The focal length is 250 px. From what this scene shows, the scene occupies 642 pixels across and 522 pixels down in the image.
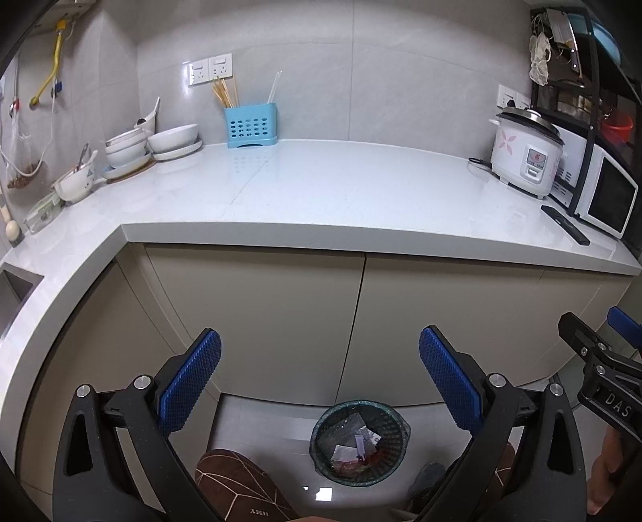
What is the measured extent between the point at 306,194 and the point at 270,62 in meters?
0.561

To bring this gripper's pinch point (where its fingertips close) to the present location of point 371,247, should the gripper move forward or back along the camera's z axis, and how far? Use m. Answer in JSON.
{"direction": "forward", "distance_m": 0.191}

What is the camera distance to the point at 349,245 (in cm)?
32.2

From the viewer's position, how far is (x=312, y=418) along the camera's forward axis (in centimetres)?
82.4

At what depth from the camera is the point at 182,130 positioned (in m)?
0.590

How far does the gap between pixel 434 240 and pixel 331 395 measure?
1.980 ft

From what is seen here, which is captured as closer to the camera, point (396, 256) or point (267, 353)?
point (396, 256)

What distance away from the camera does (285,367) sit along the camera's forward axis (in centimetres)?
59.2

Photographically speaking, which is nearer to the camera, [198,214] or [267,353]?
[198,214]

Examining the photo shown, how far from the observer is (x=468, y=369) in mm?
69

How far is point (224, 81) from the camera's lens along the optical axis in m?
0.599

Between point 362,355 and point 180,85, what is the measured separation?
1013mm

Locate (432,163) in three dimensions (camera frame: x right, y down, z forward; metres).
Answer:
(0.314, -0.278, 0.590)

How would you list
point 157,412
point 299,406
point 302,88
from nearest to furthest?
1. point 157,412
2. point 302,88
3. point 299,406

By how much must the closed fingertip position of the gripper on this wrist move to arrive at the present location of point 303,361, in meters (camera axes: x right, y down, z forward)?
(-0.035, 0.201, 0.432)

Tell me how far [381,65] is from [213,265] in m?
0.724

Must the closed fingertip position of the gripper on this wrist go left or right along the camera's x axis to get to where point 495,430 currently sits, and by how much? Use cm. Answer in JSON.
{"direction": "right", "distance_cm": 4.7}

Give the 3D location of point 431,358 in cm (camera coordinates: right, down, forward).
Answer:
(4.8, 4.0, 9.2)

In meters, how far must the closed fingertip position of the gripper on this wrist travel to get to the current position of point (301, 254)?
0.230

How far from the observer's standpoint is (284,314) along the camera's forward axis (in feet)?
1.467

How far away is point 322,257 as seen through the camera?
35.7 cm

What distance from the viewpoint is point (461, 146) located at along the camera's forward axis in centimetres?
67.9

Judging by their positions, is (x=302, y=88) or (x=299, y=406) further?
(x=299, y=406)

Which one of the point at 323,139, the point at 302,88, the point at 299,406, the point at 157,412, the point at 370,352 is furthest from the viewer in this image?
the point at 299,406

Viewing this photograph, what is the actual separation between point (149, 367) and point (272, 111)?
746 millimetres

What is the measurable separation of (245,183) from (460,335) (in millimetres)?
541

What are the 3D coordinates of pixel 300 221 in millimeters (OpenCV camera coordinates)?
(-23, -53, 310)
